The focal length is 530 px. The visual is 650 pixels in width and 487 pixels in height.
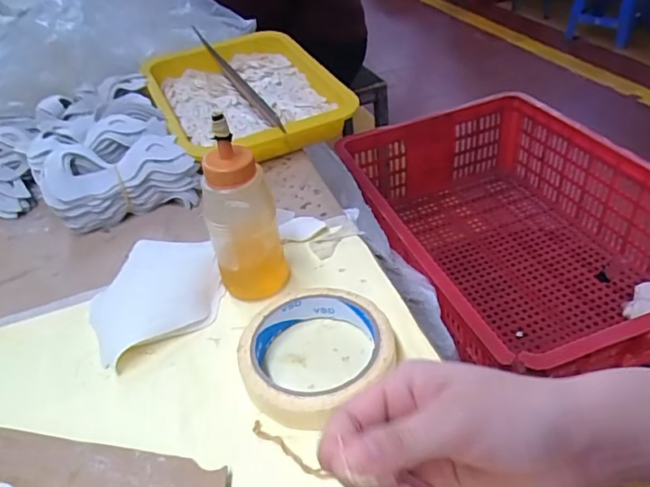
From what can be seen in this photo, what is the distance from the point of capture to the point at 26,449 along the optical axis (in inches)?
12.37

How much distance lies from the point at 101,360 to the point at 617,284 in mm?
813

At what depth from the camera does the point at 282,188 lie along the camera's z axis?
50.9 centimetres

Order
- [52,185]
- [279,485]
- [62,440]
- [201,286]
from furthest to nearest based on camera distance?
1. [52,185]
2. [201,286]
3. [62,440]
4. [279,485]

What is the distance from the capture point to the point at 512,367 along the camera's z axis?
1.900 ft

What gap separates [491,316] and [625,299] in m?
0.211

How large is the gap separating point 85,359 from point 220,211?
0.143 meters

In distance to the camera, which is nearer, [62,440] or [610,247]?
[62,440]

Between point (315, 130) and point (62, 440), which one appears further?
point (315, 130)

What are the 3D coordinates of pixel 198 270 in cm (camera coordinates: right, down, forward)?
(-10.0, 2.1, 41.7)

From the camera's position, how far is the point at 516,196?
1097mm

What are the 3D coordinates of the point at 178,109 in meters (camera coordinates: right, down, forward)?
(-0.170, -0.156, 0.614)

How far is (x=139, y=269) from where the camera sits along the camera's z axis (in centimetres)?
42.1

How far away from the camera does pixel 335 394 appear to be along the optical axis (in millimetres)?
305

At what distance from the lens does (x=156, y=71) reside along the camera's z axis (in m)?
0.657

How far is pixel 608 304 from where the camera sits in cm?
83.7

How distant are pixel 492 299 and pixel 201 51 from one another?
1.930 feet

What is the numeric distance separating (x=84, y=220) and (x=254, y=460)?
292 mm

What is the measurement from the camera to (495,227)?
1019mm

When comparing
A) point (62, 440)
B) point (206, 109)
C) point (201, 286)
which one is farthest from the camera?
point (206, 109)

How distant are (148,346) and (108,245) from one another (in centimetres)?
14.2

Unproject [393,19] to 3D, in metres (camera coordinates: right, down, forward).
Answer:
(0.354, -1.154, 2.727)

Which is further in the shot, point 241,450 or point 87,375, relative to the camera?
point 87,375
